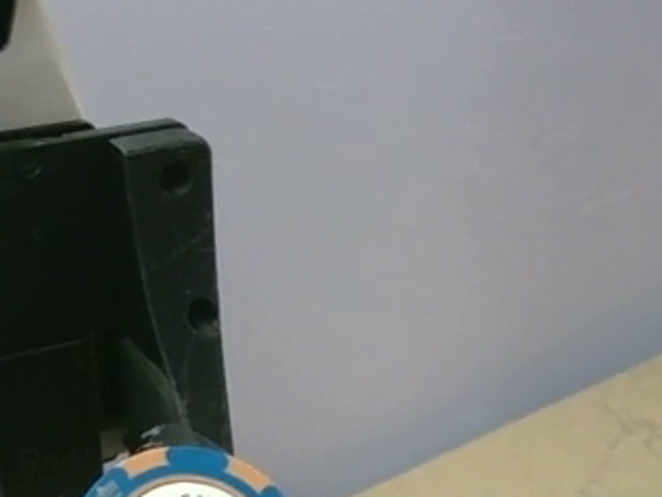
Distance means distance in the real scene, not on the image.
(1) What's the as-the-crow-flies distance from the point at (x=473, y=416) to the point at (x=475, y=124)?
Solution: 237mm.
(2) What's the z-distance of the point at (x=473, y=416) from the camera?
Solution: 768mm.
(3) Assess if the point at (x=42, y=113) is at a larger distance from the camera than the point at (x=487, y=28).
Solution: No.
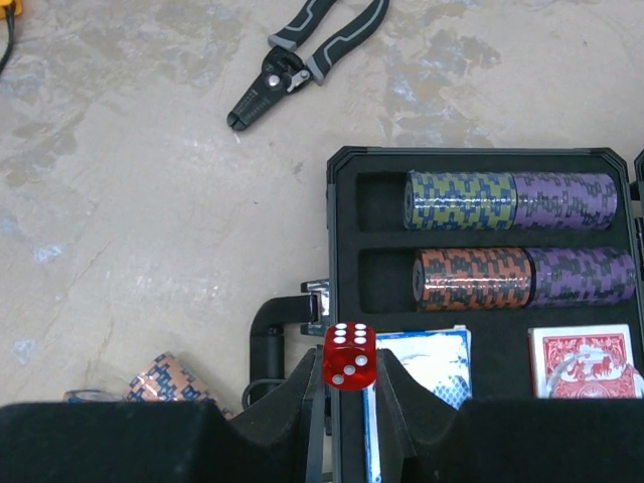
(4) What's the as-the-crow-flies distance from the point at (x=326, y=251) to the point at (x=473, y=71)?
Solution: 195mm.
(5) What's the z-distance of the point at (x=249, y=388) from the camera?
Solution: 291mm.
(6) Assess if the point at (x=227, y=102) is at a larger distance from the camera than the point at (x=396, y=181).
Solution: Yes.
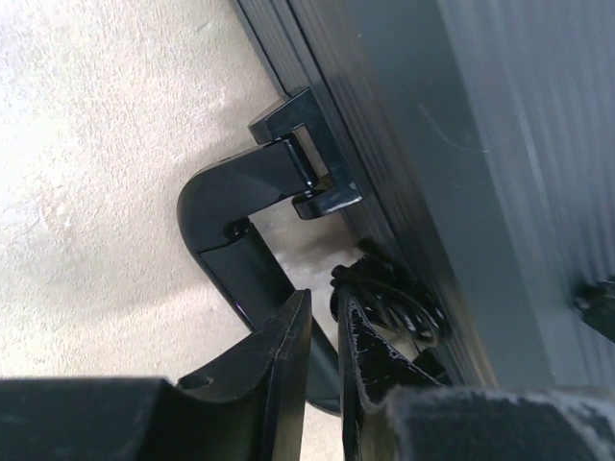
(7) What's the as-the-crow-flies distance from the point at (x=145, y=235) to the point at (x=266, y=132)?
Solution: 71mm.
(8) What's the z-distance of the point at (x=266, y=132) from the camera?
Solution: 119mm.
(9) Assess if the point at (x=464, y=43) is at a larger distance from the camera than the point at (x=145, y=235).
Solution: No.
